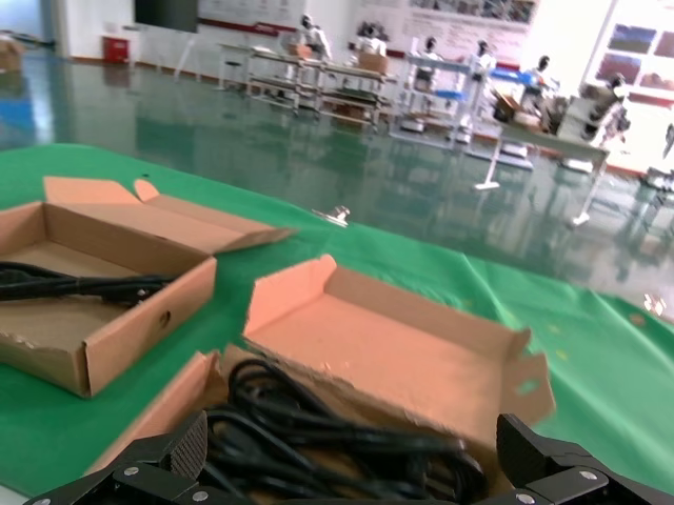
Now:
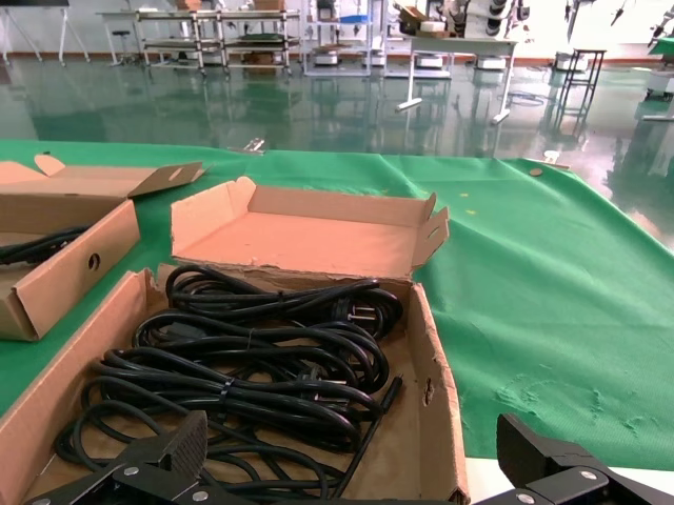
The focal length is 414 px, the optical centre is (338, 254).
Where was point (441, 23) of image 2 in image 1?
[536, 118]
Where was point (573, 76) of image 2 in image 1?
[665, 195]
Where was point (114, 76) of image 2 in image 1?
[216, 99]
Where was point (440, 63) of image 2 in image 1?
[524, 153]
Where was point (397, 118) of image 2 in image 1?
[470, 197]
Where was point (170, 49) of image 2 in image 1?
[271, 86]
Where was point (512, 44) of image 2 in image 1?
[605, 153]
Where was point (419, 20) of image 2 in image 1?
[514, 110]
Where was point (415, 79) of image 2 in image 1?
[496, 163]
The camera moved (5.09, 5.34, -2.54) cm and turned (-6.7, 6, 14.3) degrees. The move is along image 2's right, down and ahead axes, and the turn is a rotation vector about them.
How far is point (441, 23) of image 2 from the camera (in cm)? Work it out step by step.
Match in image 1: (536, 118)
Lens distortion: small
Without the rotation = (536, 118) rotated by (6.7, -6, -14.3) degrees = (449, 28)
Parallax in x = 449 - 441 = 8 px, too small to triangulate
Estimated depth ≈ 287.8 cm
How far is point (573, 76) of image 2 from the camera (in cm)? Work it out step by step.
Match in image 1: (665, 195)
Lens distortion: small
Without the rotation = (665, 195) rotated by (6.7, -6, -14.3) degrees = (581, 79)
Parallax in x = 581 - 573 = 8 px, too small to triangulate
Estimated depth ≈ 385.7 cm
